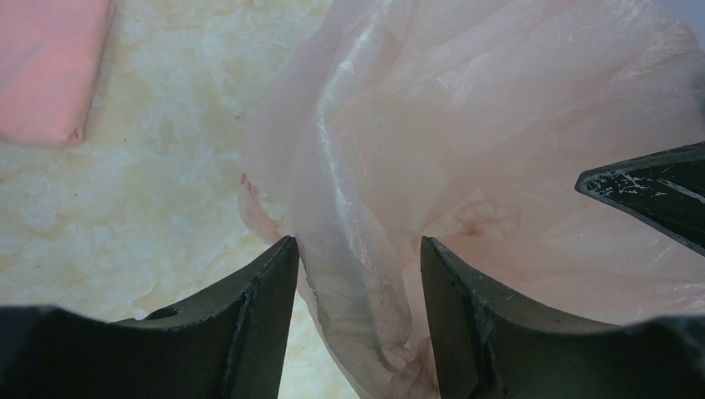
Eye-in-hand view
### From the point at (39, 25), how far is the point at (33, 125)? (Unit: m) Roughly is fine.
0.09

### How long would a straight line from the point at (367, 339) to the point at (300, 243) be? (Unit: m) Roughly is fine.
0.04

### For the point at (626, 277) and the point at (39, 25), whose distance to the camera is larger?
point at (39, 25)

